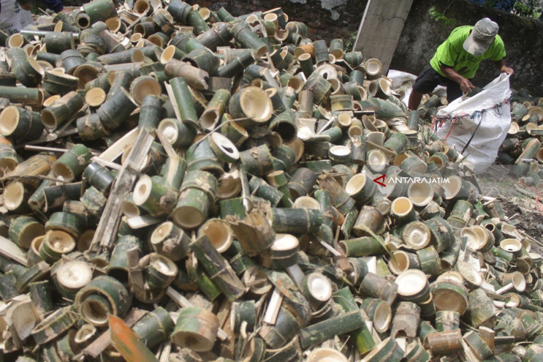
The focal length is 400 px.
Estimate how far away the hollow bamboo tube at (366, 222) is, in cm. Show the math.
Endpoints: (355, 221), (384, 221)
True size ≈ 24.3 cm
Apparent size = 384 - 355 = 29 px
Depth = focal length × true size / apparent size = 400 × 24.3 / 29 = 335.2 cm
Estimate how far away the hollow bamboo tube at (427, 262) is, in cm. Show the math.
Endpoints: (429, 245), (437, 275)
True size ≈ 24.7 cm
Apparent size = √((437 - 429)² + (275 - 245)²) = 31 px
Depth = focal length × true size / apparent size = 400 × 24.7 / 31 = 318.7 cm
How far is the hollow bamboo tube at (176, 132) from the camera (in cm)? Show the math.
Endpoints: (160, 120), (190, 144)
True size ≈ 29.4 cm
Apparent size = √((190 - 160)² + (144 - 120)²) = 38 px
Depth = focal length × true size / apparent size = 400 × 29.4 / 38 = 309.5 cm
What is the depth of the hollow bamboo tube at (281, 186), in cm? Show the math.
Endpoints: (272, 171), (291, 206)
True size ≈ 30.5 cm
Apparent size = √((291 - 272)² + (206 - 171)²) = 40 px
Depth = focal length × true size / apparent size = 400 × 30.5 / 40 = 305.0 cm
